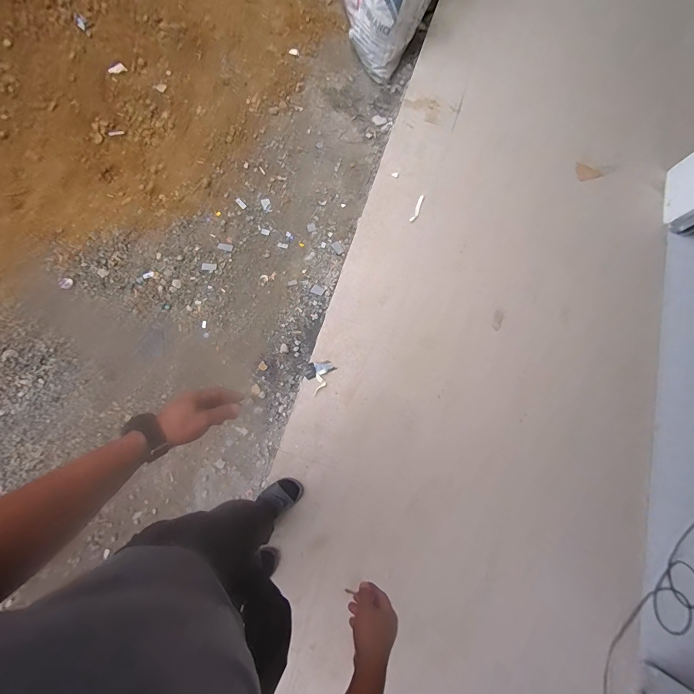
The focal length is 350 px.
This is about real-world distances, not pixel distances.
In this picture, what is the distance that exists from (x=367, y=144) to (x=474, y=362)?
141.6cm

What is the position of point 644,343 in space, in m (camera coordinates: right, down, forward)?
(1.526, -0.020, 1.798)

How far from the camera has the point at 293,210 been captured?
1896 mm

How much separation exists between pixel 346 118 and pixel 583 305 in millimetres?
1760

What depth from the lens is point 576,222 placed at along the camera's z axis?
210.0 centimetres

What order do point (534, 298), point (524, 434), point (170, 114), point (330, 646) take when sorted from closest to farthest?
point (330, 646) < point (524, 434) < point (534, 298) < point (170, 114)

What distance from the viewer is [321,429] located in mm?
1480

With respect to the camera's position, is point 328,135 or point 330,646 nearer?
point 330,646

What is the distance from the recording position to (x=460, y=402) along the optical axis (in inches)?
62.49

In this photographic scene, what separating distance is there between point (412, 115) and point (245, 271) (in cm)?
134.4

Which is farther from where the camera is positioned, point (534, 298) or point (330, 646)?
point (534, 298)

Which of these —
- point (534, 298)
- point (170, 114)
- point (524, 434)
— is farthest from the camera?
point (170, 114)

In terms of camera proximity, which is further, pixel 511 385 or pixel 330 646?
pixel 511 385

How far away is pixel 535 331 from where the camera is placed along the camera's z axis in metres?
1.750

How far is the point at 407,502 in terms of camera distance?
57.90 inches

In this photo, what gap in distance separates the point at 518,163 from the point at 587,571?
2.088 m

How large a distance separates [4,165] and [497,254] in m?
2.768

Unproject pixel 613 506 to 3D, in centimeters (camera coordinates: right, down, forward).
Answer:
(109.7, 65.8, 144.2)

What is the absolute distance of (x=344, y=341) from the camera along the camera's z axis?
62.68 inches

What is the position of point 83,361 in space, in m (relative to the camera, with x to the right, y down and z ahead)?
(-1.256, 0.068, 1.671)

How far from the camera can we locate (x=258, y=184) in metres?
1.932

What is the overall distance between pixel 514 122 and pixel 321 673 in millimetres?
2916

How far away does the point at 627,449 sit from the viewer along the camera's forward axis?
1486 millimetres
